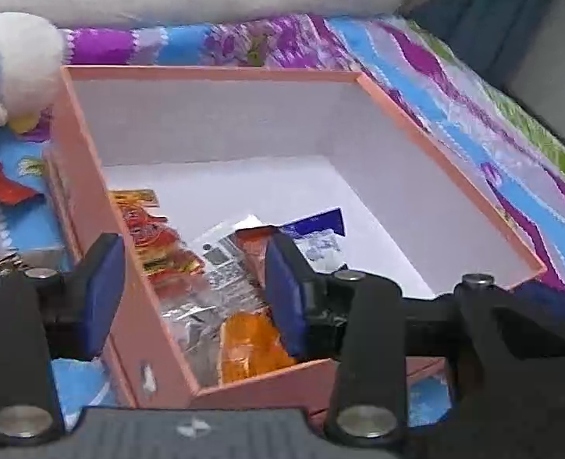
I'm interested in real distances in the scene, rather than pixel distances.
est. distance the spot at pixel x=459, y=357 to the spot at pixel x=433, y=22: 2772 millimeters.
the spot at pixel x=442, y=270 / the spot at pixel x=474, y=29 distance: 2202 millimeters.
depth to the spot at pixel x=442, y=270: 578 millimeters.
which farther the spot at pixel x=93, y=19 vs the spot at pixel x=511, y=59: The spot at pixel x=511, y=59.
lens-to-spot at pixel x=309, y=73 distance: 598 millimeters.
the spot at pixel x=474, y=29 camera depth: 2446 millimeters.
